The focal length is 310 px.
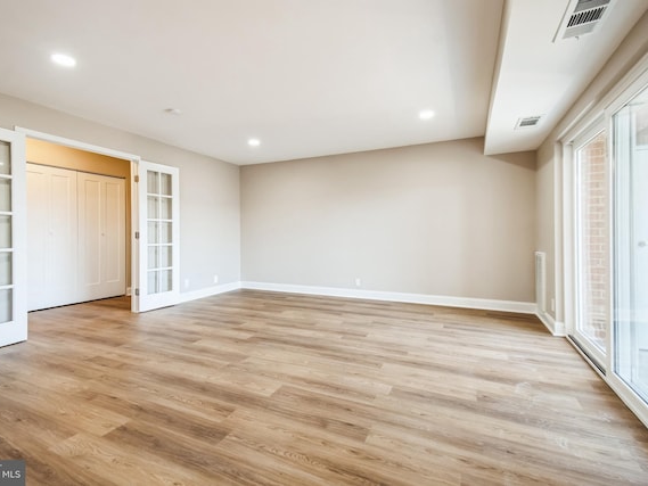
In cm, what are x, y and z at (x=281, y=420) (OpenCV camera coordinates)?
(-26, 108, 190)

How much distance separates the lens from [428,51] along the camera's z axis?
8.19 feet

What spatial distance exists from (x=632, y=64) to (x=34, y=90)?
487 cm

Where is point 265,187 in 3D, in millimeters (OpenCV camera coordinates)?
(-1187, -1126, 6294)

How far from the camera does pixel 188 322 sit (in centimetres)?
397

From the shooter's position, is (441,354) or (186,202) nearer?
(441,354)

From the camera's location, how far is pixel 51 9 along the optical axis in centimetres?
193

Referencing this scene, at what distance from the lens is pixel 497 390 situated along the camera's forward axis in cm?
232

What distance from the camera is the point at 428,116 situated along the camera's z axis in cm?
388

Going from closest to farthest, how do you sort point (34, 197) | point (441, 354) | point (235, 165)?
point (441, 354)
point (34, 197)
point (235, 165)

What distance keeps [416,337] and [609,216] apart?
77.5 inches

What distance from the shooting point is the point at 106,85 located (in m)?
2.94

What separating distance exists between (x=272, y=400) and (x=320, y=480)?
2.59ft

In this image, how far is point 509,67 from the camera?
7.52 feet

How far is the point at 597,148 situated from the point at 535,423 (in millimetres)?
2640

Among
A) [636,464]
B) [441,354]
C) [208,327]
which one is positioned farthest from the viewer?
[208,327]

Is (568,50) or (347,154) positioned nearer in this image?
(568,50)

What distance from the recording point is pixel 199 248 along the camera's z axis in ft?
18.1

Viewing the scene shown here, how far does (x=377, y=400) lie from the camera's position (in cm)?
216

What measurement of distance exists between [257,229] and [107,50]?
4.18 m

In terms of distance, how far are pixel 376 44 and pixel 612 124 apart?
1822mm

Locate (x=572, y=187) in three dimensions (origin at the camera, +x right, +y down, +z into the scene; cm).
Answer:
(258, -58, 339)

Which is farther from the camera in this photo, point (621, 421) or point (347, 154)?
point (347, 154)
